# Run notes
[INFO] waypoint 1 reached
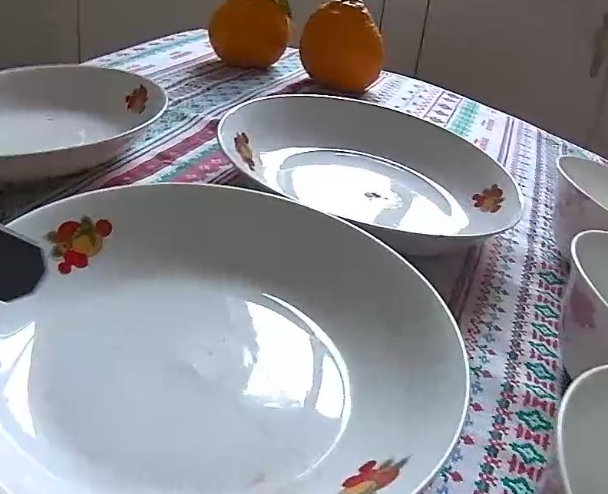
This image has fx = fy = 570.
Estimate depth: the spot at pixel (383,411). 18.4 cm
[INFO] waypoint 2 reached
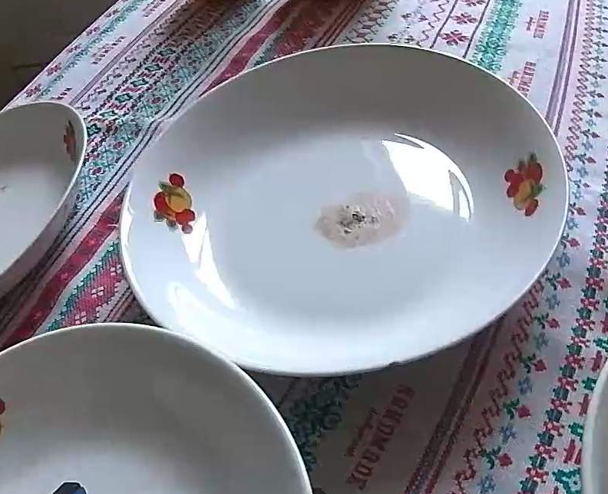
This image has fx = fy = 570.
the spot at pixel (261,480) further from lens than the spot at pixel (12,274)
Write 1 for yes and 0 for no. 0
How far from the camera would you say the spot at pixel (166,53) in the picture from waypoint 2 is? 39.2 cm
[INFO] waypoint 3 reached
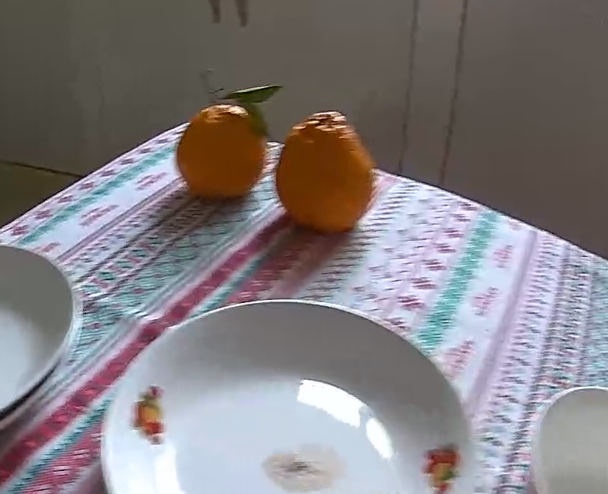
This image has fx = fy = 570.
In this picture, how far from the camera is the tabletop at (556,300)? 42.0 cm
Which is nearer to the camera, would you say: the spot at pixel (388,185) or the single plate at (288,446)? the single plate at (288,446)
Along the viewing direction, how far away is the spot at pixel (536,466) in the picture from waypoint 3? 22.4 cm
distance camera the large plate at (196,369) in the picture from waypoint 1 19.6 cm
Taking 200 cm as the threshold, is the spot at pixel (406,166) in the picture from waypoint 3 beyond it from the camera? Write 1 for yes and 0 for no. 0
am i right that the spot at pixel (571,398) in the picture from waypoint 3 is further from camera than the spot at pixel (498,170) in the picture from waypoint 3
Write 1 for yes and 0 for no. 0
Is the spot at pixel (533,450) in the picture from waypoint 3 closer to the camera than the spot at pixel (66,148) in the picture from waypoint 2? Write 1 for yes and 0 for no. 1
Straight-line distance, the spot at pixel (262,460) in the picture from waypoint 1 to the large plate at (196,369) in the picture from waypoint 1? 4.5 cm
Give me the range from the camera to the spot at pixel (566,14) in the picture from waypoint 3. 83.8 cm
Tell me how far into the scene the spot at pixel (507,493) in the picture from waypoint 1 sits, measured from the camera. 18.1 cm
